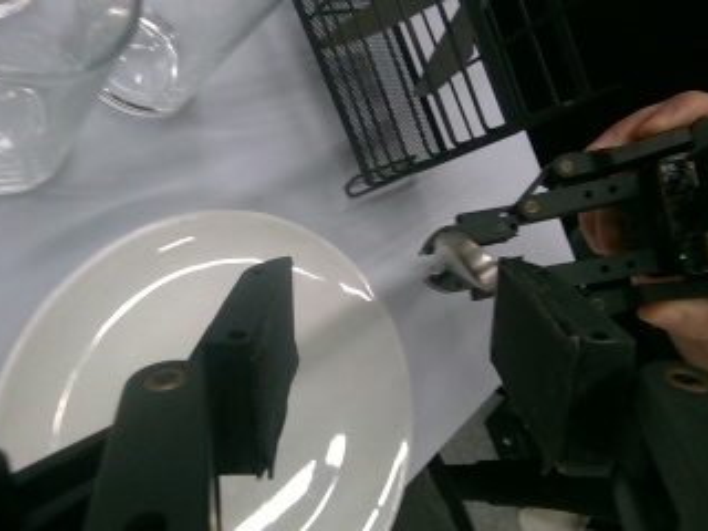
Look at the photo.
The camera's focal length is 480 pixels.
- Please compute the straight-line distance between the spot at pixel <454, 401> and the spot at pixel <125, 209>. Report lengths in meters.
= 0.253
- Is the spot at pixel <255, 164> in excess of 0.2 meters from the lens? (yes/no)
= Yes
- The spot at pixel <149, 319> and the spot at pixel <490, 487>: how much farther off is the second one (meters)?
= 0.422
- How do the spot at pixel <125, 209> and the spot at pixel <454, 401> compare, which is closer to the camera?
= spot at pixel <125, 209>
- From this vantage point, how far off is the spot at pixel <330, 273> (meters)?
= 0.272
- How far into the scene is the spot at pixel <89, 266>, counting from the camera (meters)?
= 0.187
